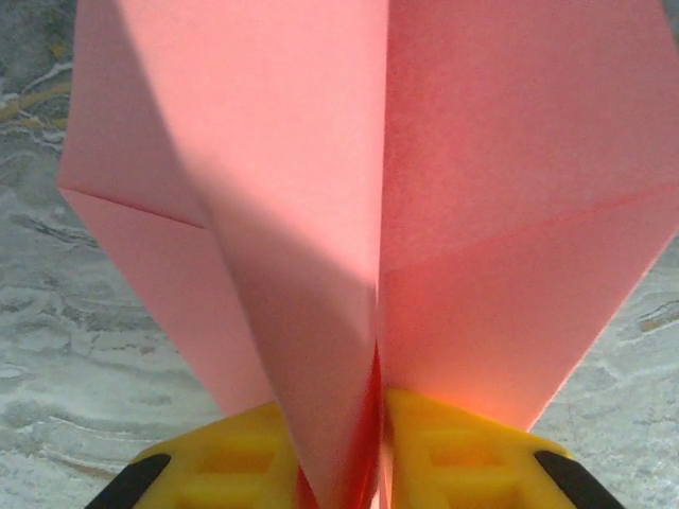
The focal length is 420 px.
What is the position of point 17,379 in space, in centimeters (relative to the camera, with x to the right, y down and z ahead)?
(-7.0, 2.7, 8.8)

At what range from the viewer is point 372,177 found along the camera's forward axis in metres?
0.08

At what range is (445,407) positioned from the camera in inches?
3.08

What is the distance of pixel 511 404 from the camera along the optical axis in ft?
0.30

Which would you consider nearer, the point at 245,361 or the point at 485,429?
the point at 485,429

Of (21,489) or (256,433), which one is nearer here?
(256,433)

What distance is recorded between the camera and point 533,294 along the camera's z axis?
8.7 cm

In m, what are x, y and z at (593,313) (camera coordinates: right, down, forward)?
(0.054, 0.013, 0.089)

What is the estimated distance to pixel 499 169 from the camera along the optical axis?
80mm

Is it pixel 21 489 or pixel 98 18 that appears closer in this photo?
pixel 98 18

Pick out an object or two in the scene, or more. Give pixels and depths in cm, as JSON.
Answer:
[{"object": "paper plane", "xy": [424, 192], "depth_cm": 8.1}]

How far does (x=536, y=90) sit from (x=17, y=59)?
0.304ft

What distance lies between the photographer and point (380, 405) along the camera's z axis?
0.09 m

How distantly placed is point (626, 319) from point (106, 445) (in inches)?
4.71

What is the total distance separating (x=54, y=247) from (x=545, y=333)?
10.2cm

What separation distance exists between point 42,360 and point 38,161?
0.137 ft

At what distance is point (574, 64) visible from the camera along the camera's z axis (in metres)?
0.07

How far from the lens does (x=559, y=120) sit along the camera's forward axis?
78 millimetres
